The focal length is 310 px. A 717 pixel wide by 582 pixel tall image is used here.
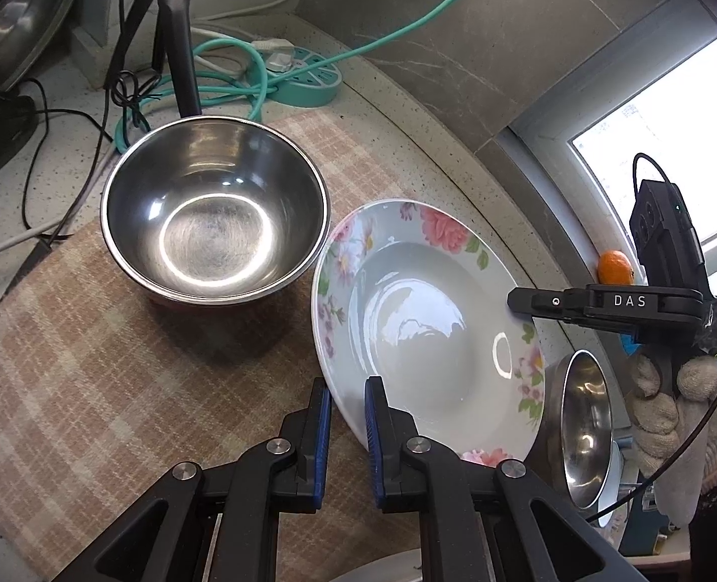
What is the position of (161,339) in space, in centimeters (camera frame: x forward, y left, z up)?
(14.2, 10.7, -2.5)

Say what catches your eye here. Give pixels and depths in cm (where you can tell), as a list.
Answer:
- checked cloth [103, 364]: 12.0 cm
- black tripod leg [178, 48]
- smaller steel bowl [580, 424]: 23.0 cm
- teal round power strip [304, 78]: 28.9 cm
- large steel bowl [214, 224]: 16.2 cm

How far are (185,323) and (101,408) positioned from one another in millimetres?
71

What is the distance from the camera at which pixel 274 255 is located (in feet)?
0.54

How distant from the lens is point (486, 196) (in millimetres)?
377

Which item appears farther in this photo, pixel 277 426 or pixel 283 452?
pixel 277 426

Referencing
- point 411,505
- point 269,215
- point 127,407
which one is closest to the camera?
point 411,505

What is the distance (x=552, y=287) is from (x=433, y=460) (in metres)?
0.42

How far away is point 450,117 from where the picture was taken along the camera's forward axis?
34.7cm

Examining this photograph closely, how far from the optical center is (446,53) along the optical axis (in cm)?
28.9

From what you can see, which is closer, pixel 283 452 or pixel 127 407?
pixel 283 452

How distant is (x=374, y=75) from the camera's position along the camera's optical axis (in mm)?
346

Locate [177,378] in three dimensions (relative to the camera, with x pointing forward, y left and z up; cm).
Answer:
(14.0, 9.6, -4.6)

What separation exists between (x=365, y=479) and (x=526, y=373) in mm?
133

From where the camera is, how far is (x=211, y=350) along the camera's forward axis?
0.15 meters

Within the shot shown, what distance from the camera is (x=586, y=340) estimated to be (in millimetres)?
400

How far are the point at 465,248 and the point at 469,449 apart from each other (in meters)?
0.14

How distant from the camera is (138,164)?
116 millimetres
